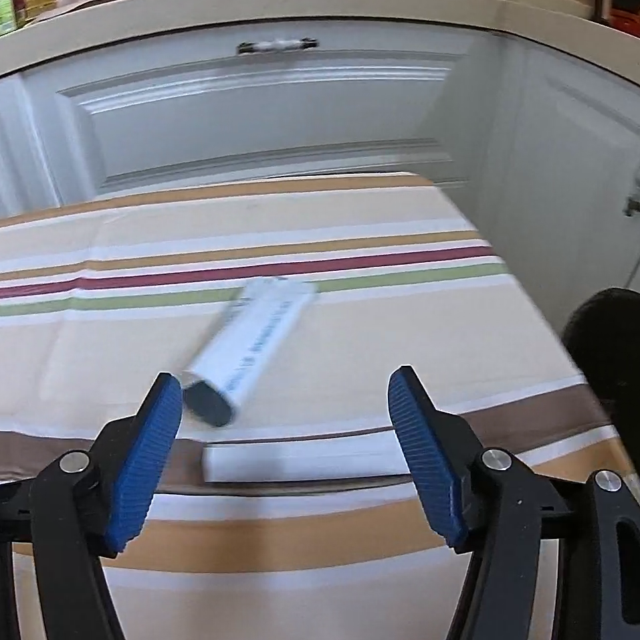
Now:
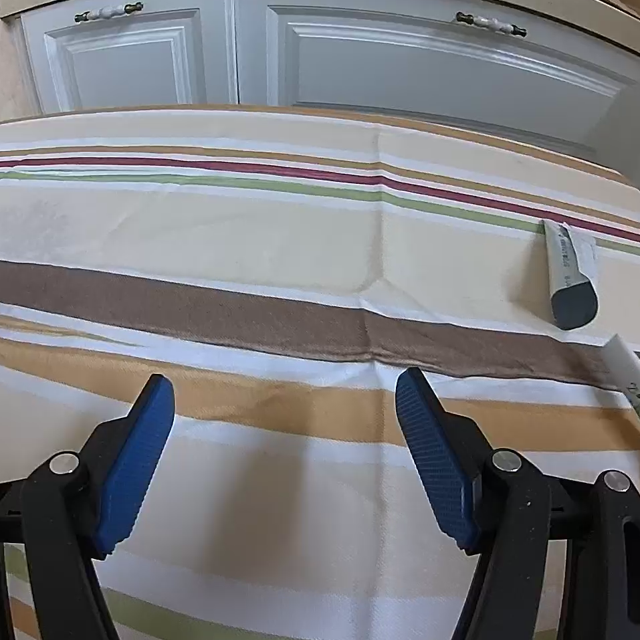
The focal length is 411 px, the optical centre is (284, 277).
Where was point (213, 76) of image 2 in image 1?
[27, 172]
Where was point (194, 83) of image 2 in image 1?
[13, 181]
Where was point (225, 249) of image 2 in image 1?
out of view
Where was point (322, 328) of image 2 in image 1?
out of view
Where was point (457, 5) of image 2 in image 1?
[237, 36]
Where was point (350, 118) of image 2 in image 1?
[85, 210]
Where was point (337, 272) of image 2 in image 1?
[6, 396]
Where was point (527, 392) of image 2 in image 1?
hidden
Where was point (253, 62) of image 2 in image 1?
[58, 149]
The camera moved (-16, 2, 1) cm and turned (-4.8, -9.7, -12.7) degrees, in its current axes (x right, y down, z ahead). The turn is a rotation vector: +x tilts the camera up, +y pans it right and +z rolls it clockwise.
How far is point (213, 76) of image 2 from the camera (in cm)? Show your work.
In image 1: (27, 172)
Lens distortion: too large to triangulate
Depth ~ 59.8 cm
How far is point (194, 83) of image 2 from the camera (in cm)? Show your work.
In image 1: (13, 181)
Lens distortion: too large to triangulate
Depth ~ 60.7 cm
